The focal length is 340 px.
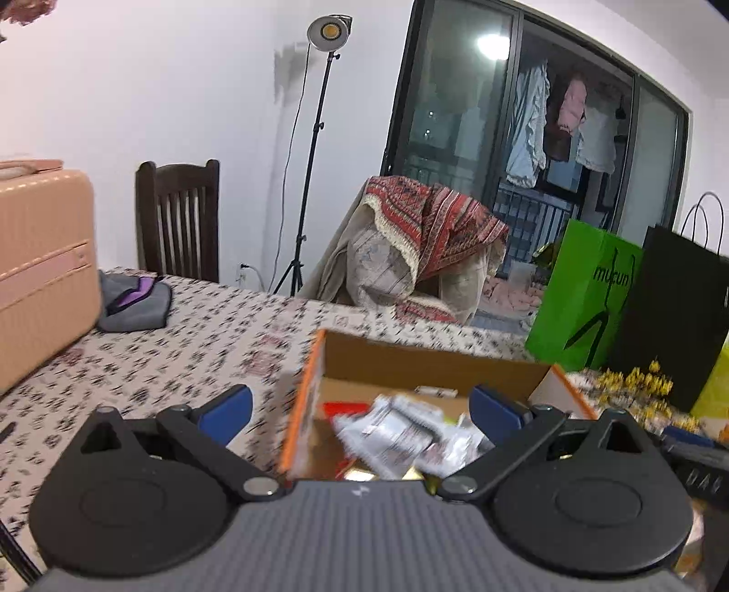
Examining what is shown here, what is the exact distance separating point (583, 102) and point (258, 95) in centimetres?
240.3

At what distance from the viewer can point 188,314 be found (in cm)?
50.9

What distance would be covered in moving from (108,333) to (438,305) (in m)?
1.027

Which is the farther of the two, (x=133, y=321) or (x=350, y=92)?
(x=350, y=92)

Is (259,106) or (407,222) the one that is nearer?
(407,222)

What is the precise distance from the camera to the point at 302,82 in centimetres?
142.7

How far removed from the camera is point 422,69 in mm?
1603

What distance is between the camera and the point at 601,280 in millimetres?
478

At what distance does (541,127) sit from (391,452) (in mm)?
2723

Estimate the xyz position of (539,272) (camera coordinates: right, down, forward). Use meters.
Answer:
(2.033, -0.358, 3.513)

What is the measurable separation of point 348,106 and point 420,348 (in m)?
1.545

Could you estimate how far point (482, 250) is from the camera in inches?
44.65

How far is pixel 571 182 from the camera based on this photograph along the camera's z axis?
3.262 m

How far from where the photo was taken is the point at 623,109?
199.9 centimetres

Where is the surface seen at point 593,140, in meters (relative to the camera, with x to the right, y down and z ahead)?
(2.029, -1.430, 2.217)

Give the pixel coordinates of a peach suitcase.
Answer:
(41,273)

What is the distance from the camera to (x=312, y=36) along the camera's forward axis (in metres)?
1.160

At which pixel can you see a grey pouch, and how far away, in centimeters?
[132,301], 46.8 centimeters

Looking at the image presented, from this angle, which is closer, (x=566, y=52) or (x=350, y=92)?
(x=350, y=92)
